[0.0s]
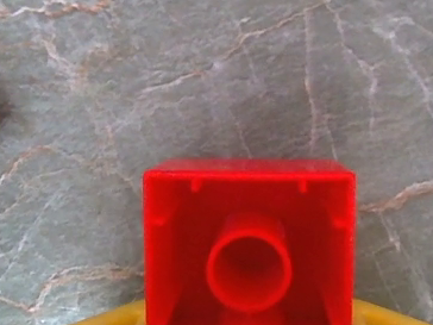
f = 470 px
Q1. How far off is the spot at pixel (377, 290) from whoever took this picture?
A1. It's 9.2 centimeters away.

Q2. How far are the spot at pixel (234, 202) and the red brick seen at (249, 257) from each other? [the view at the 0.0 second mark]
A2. Close to 0.9 centimeters.

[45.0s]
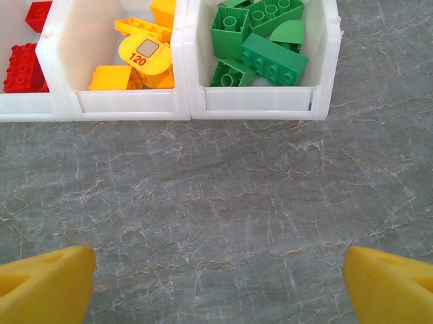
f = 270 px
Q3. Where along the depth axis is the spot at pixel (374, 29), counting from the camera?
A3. 28.7 centimeters from the camera.

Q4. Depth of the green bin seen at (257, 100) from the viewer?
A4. Its depth is about 22.7 centimeters.

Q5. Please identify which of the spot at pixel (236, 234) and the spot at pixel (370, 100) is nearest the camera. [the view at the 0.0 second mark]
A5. The spot at pixel (236, 234) sits closer.

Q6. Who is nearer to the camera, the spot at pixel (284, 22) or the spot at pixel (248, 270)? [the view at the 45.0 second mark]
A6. Going with the spot at pixel (248, 270).

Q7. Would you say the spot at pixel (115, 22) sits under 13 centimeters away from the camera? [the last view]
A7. No.

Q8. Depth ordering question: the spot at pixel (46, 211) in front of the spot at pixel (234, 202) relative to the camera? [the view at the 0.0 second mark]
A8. No.

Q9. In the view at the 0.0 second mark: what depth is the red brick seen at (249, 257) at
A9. It's roughly 7.6 centimeters from the lens.

